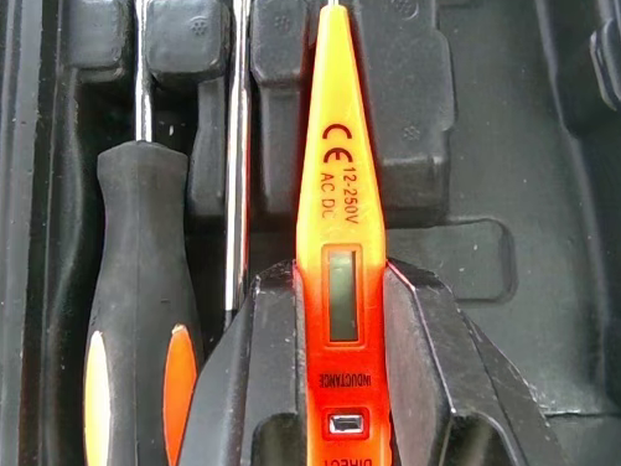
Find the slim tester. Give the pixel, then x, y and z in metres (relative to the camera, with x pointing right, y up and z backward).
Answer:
(341,262), at (0.006, -0.006, -0.094)

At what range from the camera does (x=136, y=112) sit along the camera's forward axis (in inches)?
4.40

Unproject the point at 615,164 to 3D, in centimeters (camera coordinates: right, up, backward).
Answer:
(6.6, 1.5, -10.8)

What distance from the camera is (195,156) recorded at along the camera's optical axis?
0.108 metres

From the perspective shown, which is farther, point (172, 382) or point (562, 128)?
point (562, 128)

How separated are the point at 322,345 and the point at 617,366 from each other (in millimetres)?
67

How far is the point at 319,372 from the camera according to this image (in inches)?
3.61

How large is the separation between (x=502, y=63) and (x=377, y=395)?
87 millimetres

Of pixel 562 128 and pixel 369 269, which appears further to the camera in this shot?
pixel 562 128

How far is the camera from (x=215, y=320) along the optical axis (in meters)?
0.108

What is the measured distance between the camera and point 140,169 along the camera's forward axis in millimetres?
102

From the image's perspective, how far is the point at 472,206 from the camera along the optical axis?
0.387 ft

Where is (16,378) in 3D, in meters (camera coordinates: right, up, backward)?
(-0.056, -0.028, -0.090)

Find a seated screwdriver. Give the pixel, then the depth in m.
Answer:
[140,362], 0.092 m

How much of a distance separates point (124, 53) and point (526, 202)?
99 millimetres

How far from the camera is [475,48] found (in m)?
0.124

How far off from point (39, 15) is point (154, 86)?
0.027m

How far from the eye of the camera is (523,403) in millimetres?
63
